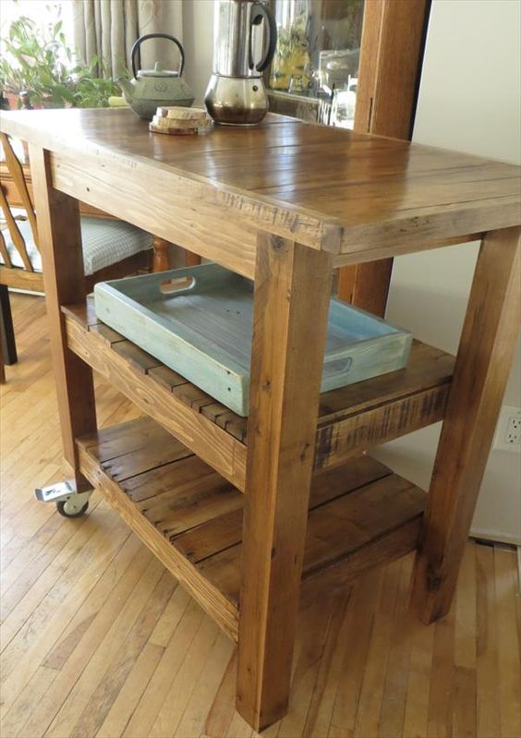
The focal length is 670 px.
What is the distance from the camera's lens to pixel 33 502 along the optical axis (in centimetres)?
169

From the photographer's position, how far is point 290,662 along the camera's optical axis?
1110 millimetres

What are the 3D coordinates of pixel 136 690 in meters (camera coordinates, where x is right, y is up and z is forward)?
(-0.23, -0.59, 1.22)

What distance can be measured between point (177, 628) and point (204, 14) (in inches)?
81.6

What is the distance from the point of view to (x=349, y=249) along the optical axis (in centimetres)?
72

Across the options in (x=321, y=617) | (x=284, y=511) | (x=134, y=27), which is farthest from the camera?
(x=134, y=27)

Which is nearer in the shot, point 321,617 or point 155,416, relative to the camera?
point 155,416

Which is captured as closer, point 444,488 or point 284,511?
point 284,511

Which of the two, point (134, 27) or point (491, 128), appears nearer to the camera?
point (491, 128)

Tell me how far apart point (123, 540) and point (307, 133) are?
996mm

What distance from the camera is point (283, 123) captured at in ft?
4.60

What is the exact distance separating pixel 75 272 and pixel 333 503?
0.71m

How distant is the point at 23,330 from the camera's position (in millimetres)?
2592

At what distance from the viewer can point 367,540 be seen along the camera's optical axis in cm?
123

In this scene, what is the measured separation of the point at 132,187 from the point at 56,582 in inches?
34.6

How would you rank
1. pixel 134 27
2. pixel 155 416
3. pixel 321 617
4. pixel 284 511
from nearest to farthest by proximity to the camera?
1. pixel 284 511
2. pixel 155 416
3. pixel 321 617
4. pixel 134 27

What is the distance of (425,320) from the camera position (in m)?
1.45

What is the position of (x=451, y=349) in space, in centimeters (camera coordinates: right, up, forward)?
(42, 4, 146)

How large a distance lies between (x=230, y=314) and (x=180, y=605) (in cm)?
63

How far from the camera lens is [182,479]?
4.59 feet

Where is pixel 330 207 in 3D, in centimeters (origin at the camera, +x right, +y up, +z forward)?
(8, 18, 76)

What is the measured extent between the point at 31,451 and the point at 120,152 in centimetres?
112

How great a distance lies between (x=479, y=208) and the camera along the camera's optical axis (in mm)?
833
